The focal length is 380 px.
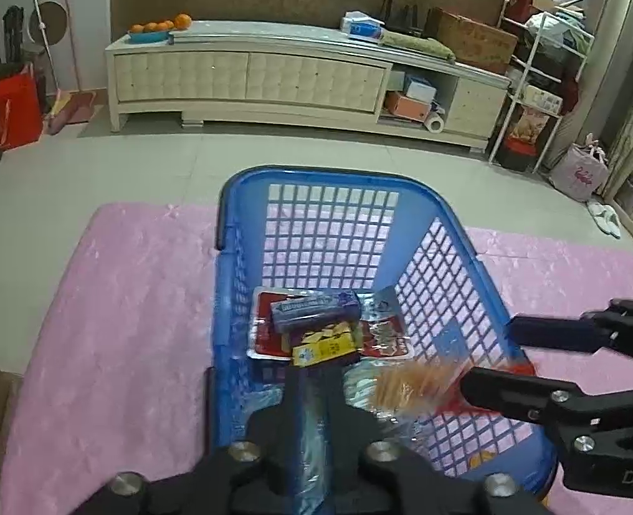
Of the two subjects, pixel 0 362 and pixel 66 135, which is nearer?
pixel 0 362

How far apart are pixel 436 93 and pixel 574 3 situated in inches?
37.00

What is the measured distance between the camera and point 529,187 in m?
1.54

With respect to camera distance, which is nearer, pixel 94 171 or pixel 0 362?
pixel 0 362

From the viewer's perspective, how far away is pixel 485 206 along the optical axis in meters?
1.34

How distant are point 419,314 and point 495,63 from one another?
153.8cm

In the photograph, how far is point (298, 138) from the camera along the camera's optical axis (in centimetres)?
143.3

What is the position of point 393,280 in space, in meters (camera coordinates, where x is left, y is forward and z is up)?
(-0.070, 0.342, -0.020)

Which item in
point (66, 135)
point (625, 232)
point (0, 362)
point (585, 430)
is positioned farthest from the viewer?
point (625, 232)

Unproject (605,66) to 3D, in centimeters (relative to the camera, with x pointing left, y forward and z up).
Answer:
(-130.9, 119.7, 88.5)

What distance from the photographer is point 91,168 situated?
115.4 cm

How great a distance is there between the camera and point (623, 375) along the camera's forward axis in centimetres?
36.5

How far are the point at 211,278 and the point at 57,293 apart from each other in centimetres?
15.9

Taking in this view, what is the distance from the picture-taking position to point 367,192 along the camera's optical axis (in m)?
0.29

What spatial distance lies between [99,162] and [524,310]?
134.8 cm

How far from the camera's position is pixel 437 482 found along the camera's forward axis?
2.70 inches

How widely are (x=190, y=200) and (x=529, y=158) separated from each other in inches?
58.62

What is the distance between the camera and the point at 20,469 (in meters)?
0.19

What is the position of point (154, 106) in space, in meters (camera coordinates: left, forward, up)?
(0.619, 1.302, 0.588)

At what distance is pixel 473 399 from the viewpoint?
0.16m

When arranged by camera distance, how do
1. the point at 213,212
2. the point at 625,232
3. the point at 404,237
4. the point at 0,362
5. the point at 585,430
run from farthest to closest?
the point at 625,232 → the point at 0,362 → the point at 213,212 → the point at 404,237 → the point at 585,430

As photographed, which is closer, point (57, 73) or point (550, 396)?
point (550, 396)

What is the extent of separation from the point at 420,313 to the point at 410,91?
1350 mm
